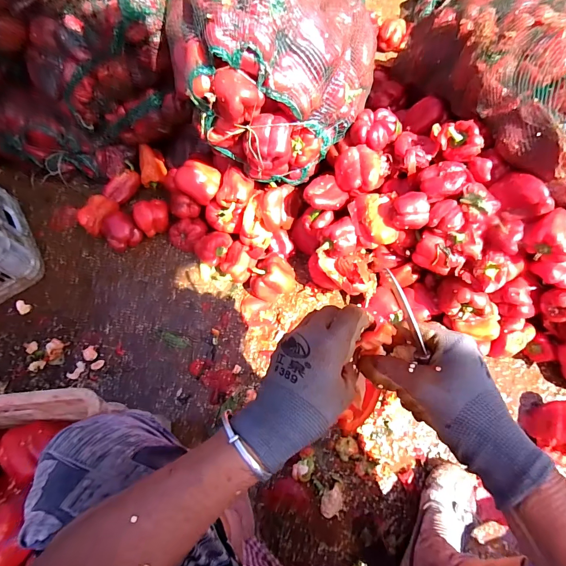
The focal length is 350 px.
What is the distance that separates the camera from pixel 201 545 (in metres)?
0.326

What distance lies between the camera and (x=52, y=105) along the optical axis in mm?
908

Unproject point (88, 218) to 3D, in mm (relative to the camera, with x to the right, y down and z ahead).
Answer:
(-495, -164, 899)

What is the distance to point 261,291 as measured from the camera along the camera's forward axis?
0.807 m

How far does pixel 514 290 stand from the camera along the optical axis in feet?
2.160

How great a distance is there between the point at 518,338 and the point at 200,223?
0.747 meters

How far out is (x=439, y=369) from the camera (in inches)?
10.69

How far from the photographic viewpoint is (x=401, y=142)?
0.715m

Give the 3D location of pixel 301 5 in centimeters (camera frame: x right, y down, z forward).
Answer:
(3.1, -45.6, 58.2)

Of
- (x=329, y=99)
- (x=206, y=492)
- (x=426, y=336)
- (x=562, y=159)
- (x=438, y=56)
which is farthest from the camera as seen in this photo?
(x=438, y=56)

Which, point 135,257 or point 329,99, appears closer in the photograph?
point 329,99

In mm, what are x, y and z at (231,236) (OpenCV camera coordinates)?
(-126, -114, 871)

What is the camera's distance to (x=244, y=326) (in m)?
0.809

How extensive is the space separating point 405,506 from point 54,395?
61.7 cm

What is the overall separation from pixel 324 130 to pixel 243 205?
24.1cm

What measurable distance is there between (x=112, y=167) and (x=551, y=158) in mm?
1038

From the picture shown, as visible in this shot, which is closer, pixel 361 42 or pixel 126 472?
pixel 126 472

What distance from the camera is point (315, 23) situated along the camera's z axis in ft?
1.967

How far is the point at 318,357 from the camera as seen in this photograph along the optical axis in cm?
27.4

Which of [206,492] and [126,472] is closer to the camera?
[206,492]

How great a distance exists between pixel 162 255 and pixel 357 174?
532 mm

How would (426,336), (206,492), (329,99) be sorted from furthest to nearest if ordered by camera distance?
1. (329,99)
2. (426,336)
3. (206,492)

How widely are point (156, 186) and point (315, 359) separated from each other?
2.933 feet
